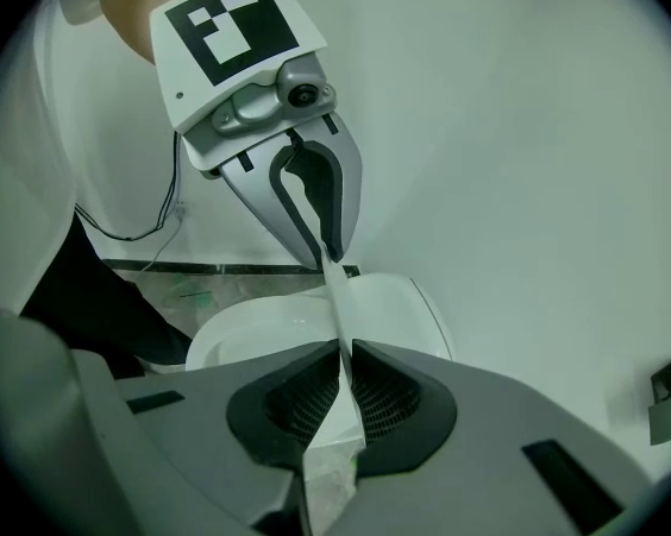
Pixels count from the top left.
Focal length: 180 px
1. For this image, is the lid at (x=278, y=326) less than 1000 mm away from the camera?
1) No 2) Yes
2) Yes
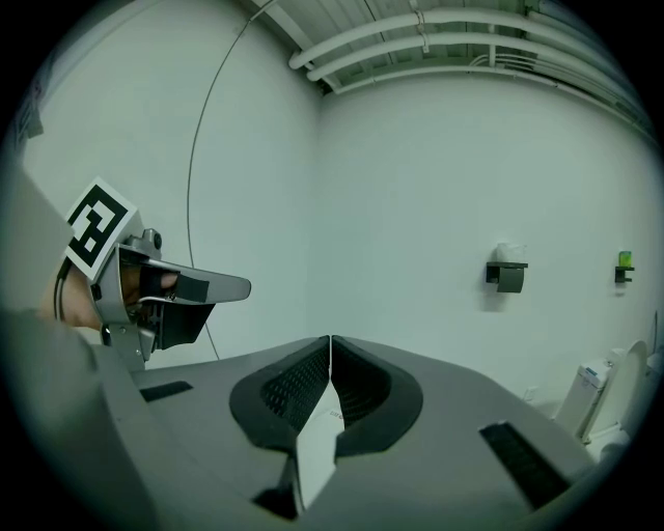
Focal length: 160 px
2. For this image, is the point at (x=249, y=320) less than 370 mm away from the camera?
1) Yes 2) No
2) No
